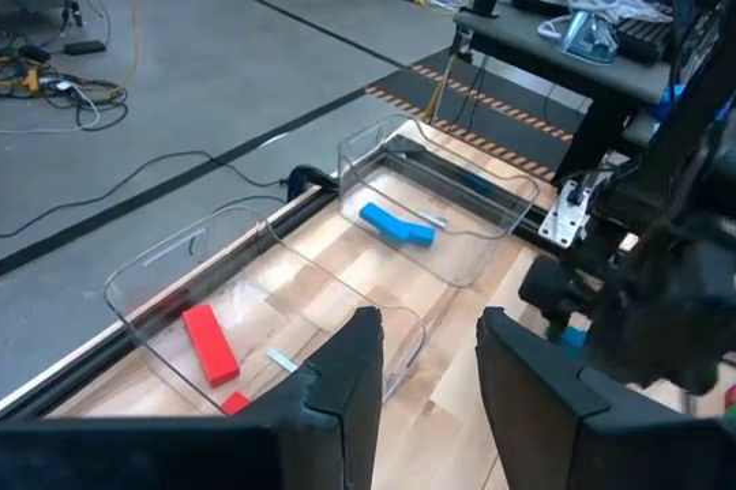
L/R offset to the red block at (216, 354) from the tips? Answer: It comes to 18.7 centimetres to the left.
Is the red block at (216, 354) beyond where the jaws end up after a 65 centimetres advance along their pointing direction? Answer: No
